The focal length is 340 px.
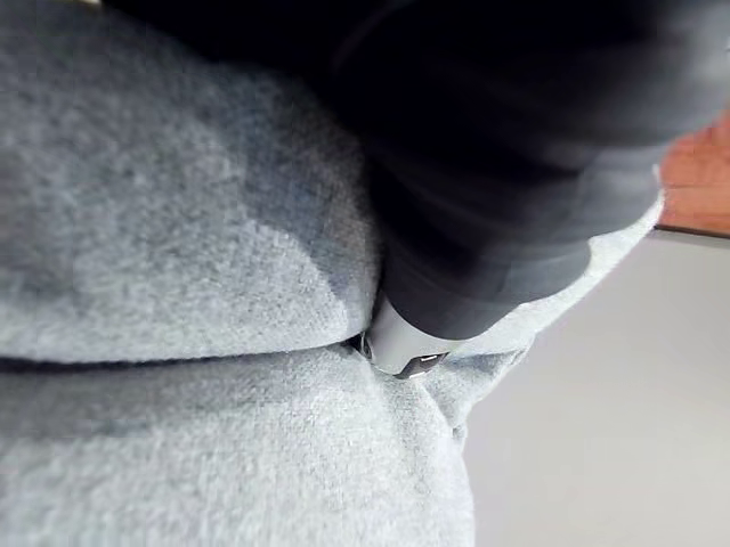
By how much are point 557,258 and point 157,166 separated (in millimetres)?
76

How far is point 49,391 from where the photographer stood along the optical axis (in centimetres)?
6.3

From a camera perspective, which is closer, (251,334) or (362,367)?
(251,334)

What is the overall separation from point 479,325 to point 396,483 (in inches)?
1.79

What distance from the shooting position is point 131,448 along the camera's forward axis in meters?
0.063

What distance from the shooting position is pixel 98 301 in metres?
0.062

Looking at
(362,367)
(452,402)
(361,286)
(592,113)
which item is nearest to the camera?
(592,113)

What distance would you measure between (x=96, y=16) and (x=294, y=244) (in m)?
0.044

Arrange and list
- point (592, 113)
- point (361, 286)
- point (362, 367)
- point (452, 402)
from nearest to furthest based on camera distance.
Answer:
point (592, 113) < point (361, 286) < point (362, 367) < point (452, 402)

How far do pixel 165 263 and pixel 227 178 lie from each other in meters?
0.020

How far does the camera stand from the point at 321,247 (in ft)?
0.215

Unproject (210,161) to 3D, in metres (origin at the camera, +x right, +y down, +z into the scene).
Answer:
(-0.029, -0.022, 0.061)

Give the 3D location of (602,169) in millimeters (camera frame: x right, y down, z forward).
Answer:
(37, -19, 56)

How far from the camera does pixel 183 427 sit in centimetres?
6.6

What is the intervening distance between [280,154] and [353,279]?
0.027 m

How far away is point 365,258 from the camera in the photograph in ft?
0.221

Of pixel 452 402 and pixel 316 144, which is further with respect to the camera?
pixel 452 402

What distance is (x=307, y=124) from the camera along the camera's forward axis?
0.065 m

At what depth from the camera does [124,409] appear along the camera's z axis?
0.066 m

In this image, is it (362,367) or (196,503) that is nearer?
(196,503)

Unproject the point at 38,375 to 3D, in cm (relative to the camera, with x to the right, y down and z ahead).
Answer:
(-6.3, 1.7, 6.4)

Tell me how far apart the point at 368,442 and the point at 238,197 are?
6.1 cm

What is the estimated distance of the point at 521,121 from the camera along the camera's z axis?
5.1 cm
